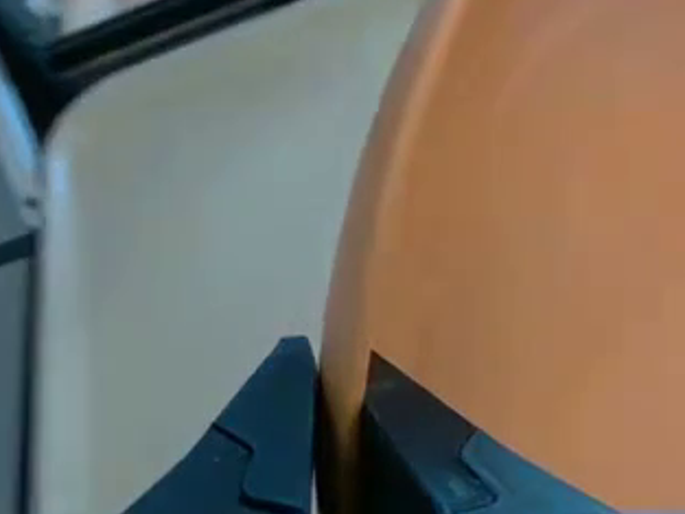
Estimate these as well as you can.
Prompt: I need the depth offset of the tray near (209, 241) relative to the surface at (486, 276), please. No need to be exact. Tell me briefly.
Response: Roughly 34 cm farther from the camera.

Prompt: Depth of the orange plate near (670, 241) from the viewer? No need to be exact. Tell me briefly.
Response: It's about 14 cm away.

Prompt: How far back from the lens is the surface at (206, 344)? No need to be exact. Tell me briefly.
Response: It's about 42 cm away.

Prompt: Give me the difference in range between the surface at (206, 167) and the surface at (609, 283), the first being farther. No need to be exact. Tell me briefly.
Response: The surface at (206, 167) sits 36 cm further back.

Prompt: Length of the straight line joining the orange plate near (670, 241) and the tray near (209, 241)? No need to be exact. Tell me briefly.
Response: Somewhere around 35 cm.

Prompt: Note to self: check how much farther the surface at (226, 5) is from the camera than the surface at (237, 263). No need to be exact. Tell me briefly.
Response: The surface at (226, 5) sits 12 cm further back.

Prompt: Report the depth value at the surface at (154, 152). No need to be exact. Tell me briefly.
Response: Somewhere near 52 cm.

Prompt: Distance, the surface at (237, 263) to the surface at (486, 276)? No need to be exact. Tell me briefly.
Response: roughly 34 cm

